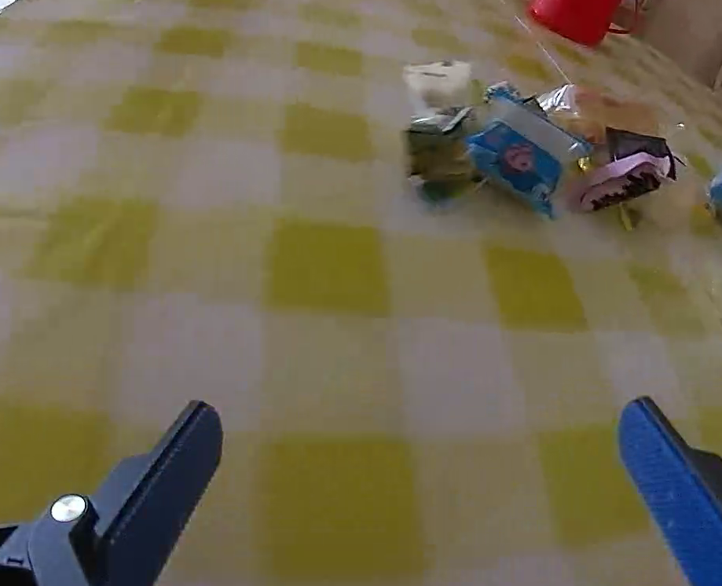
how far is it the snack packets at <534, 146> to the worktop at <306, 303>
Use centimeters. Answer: Estimated: 18.1 centimeters.
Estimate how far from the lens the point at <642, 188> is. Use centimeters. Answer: It's about 29.6 centimeters away.
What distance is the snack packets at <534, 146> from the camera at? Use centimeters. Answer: 28.5 centimeters or so.
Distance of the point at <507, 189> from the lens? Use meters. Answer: Around 0.302 meters.
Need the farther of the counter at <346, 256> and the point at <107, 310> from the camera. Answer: The counter at <346, 256>, by depth.
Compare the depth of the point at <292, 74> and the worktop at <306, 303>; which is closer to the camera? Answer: The worktop at <306, 303>, it seems.
